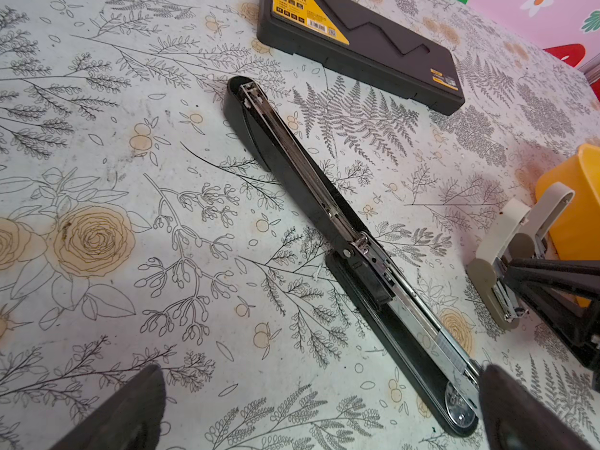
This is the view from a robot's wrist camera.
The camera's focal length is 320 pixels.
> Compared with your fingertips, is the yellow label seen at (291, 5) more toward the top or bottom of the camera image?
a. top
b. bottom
a.
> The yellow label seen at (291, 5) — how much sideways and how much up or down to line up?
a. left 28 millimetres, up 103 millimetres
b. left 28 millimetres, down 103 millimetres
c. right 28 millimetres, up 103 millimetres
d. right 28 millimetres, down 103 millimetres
a.
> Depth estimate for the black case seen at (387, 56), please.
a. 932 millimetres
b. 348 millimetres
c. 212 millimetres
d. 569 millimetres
b.
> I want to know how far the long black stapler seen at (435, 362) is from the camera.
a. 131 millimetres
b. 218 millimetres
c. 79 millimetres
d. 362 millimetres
b.
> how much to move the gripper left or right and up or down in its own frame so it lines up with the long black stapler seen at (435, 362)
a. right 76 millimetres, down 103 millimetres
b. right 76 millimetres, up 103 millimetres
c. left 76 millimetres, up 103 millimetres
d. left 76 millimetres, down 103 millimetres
a.
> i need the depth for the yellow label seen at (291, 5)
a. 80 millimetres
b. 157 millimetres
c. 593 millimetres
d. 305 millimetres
d.
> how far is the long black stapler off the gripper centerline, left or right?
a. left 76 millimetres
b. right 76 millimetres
b.
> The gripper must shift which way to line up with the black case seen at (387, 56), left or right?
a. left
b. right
b.
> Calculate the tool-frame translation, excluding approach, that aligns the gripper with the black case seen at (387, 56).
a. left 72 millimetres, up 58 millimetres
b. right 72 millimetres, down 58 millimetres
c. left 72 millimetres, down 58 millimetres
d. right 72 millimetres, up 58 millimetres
d.
